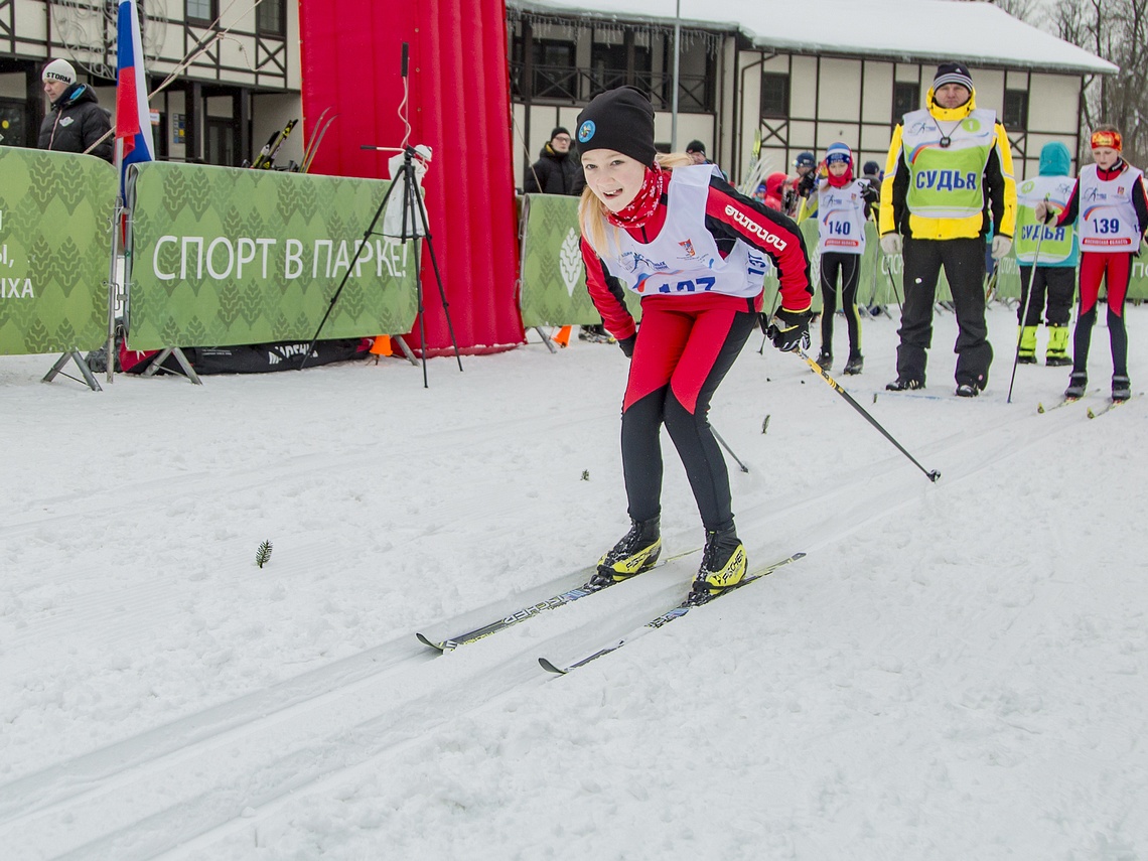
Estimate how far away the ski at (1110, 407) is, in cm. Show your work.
Opposite edges: (1086, 416), (1129, 398)
Real size ≈ 30.4 cm
Size in the image = √((1129 - 1086)² + (416 - 398)²) = 47 px
Focal length ≈ 1120 px
Depth = focal length × real size / size in the image = 1120 × 30.4 / 47 = 724.4 cm
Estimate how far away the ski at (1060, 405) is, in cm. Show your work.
Opposite edges: (1037, 412), (1089, 407)
Real size ≈ 35.3 cm
Size in the image = √((1089 - 1037)² + (412 - 407)²) = 52 px
Depth = focal length × real size / size in the image = 1120 × 35.3 / 52 = 760.3 cm
